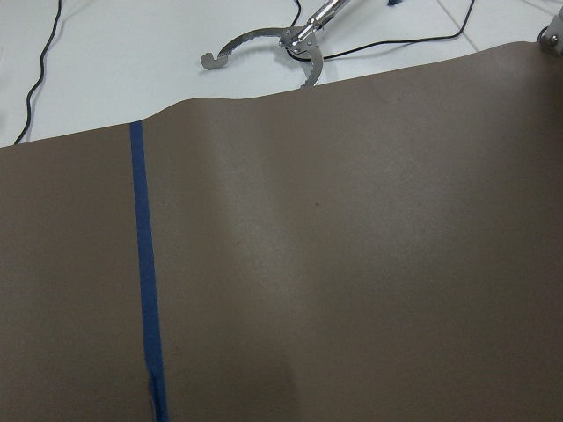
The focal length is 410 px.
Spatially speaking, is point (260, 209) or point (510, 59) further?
point (510, 59)

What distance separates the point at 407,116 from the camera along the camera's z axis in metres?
0.33

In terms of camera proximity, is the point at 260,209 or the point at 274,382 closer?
the point at 274,382

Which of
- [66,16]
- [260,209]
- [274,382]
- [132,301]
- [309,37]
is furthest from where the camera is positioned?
[66,16]

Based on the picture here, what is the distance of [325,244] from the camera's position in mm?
271

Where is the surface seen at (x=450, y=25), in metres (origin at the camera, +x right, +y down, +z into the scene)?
(0.232, -0.258, 0.562)

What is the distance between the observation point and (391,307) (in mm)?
248

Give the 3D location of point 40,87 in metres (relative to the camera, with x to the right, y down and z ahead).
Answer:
(-0.305, -0.160, 0.517)

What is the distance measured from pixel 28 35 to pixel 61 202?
1.373ft

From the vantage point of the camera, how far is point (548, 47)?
359mm

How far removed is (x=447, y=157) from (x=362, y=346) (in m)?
0.16

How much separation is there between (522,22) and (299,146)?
0.45m

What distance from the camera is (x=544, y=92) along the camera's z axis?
0.34 metres

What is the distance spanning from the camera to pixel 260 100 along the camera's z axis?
343 millimetres

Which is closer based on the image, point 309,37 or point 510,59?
point 510,59

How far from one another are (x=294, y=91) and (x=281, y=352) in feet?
0.71

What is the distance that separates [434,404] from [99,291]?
208mm

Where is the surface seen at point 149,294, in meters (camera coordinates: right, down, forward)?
(-0.083, 0.051, 0.257)

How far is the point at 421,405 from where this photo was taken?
0.22 m

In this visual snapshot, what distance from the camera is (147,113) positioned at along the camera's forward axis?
0.49 meters

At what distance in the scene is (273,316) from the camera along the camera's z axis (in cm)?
24.7

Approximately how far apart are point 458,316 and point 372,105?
0.591 feet

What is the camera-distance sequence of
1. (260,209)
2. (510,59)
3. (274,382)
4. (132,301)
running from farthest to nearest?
(510,59), (260,209), (132,301), (274,382)
